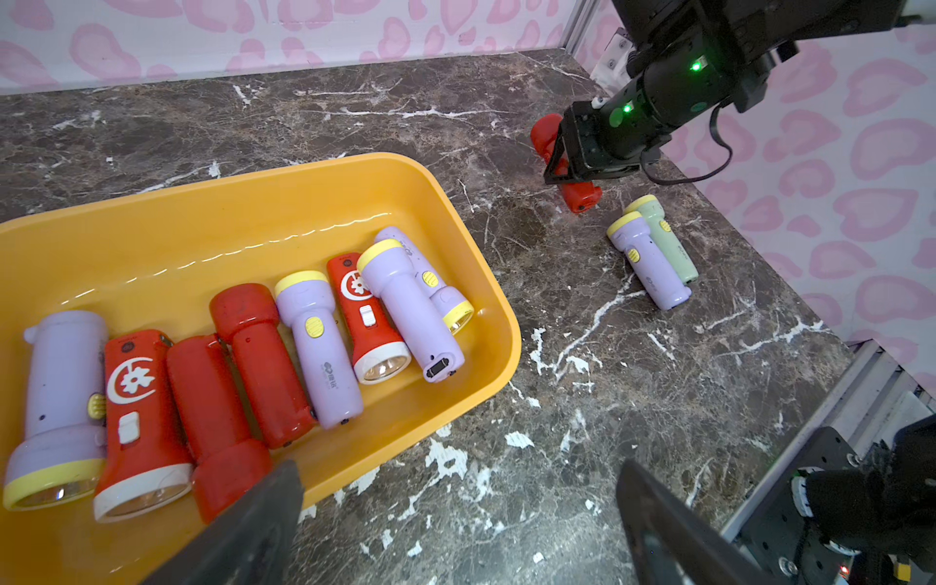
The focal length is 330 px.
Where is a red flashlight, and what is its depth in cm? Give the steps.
Location: (245, 315)
Endpoints: (235, 286), (290, 443)
Size in the image = √((290 − 235)² + (443 − 286)²) = 166 px
Actual size ≈ 12.1 cm
Depth = focal length × actual size / size in the image = 330 × 12.1 / 166 = 24.1 cm
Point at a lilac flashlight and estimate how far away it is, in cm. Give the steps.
Location: (385, 266)
Endpoints: (373, 245), (446, 377)
Size in the image = √((446 − 373)² + (377 − 245)²) = 151 px
Actual size ≈ 12.1 cm
Depth = focal length × actual size / size in the image = 330 × 12.1 / 151 = 26.4 cm
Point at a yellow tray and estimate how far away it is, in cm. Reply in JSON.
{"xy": [134, 259], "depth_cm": 27.7}
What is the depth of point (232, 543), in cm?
6.8
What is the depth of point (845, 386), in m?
0.42
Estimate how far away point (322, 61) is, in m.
0.51
